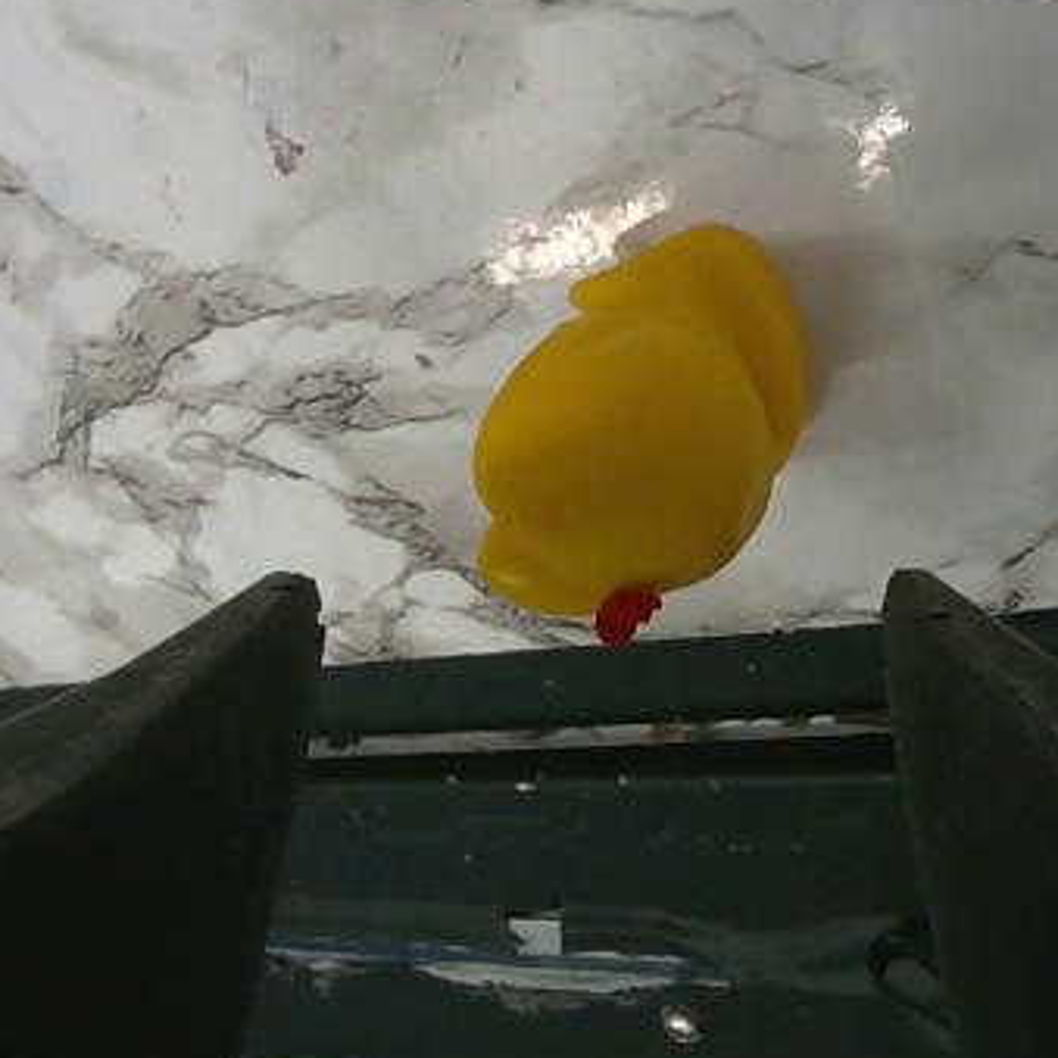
<question>Not the length, the width: how wide is the yellow duck-like toy? Report lengths in millimetres. Digits only.</question>
<answer>36</answer>
<question>how far away is the yellow duck-like toy from the camera in this shot
Report lengths in millimetres. Digits only.</question>
<answer>151</answer>
